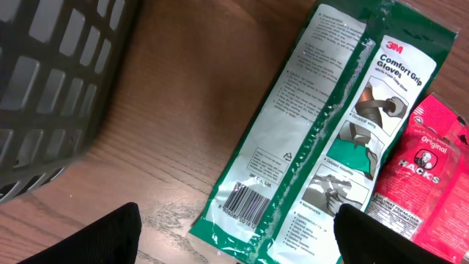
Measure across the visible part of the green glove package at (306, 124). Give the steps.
Actual size ≈ 12.7 cm
Endpoints: (263, 101), (381, 164)
Size in the image = √((381 - 263)² + (164 - 101)²) = 134 px
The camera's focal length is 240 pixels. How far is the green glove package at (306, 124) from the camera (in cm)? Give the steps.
Distance from the camera = focal length · actual size / size in the image = 240 · 12.7 / 134 = 22.7 cm
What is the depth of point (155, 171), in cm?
23.2
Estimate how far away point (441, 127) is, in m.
0.22
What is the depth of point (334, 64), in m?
0.22
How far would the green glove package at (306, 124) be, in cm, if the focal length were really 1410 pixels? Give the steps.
Distance from the camera = focal length · actual size / size in the image = 1410 · 12.7 / 134 = 133.6 cm
